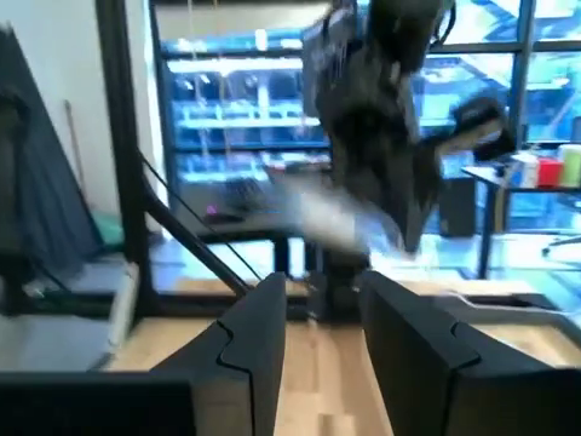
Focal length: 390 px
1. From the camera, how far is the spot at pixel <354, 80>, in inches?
Approximately 12 in
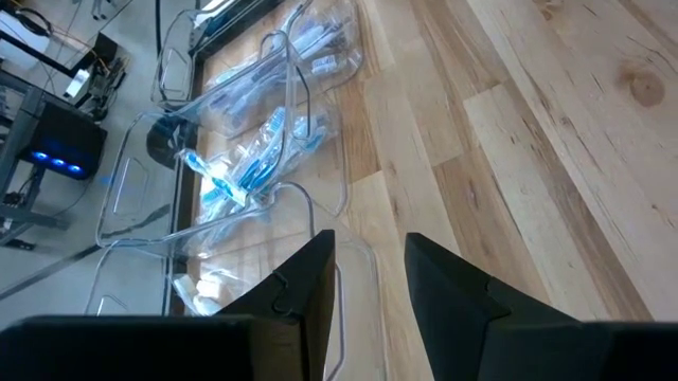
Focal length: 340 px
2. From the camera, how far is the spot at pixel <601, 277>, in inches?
Approximately 8 in
